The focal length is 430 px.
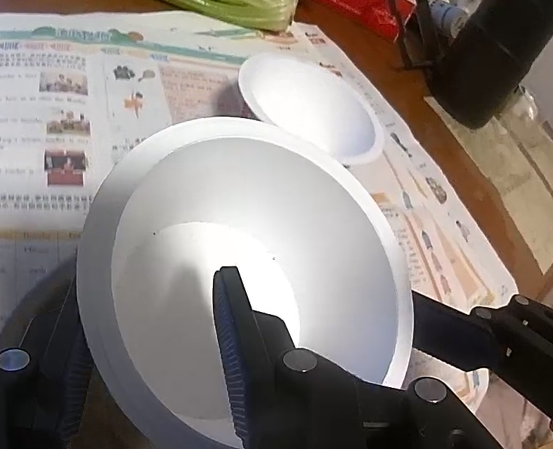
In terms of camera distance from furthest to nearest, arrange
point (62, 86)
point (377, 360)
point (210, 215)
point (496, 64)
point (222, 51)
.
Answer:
point (496, 64) → point (222, 51) → point (62, 86) → point (210, 215) → point (377, 360)

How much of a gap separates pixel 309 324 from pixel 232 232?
0.047 meters

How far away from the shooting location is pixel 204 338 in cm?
14.3

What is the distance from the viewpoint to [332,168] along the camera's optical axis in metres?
0.151

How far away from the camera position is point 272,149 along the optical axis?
14.3 centimetres

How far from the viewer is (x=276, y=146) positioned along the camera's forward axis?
0.466 ft

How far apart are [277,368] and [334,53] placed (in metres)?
0.438

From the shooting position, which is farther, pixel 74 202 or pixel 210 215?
pixel 74 202

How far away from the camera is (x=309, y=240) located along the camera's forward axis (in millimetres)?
163

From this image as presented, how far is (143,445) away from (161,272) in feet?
0.304

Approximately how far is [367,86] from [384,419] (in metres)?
0.418

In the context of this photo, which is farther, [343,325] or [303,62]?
[303,62]

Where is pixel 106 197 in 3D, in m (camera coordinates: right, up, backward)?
(-0.043, 0.006, -0.103)

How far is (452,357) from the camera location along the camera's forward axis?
14.1 cm

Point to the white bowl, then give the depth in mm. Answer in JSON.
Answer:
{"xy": [242, 239], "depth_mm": 166}

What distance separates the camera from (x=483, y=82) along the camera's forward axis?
47.0 centimetres

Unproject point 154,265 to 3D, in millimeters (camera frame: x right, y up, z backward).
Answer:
(-40, -14, -141)

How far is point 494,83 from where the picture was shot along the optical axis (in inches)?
18.29
